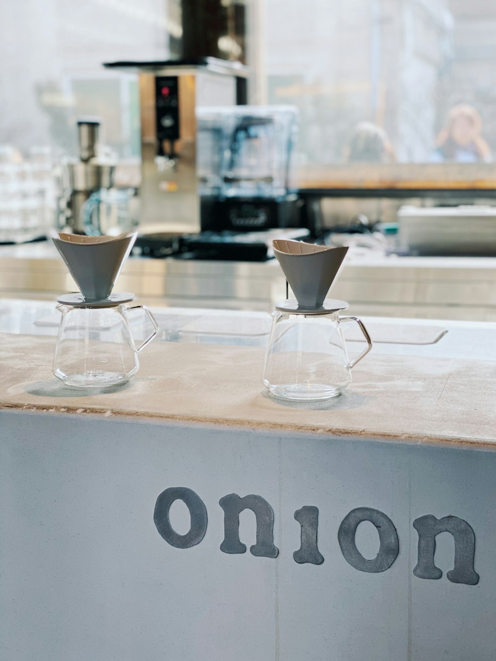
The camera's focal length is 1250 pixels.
> Tell me the width of the letter n at (x=460, y=549) in the real world.
About 0.09m
> The dripper base plate at (x=99, y=303) — depth?
About 1.68m
> Please tell me how long the dripper base plate at (x=99, y=303) is.
About 0.10m
> What is the distance between the camera and the letter n at (x=460, y=549)?
About 1.59m
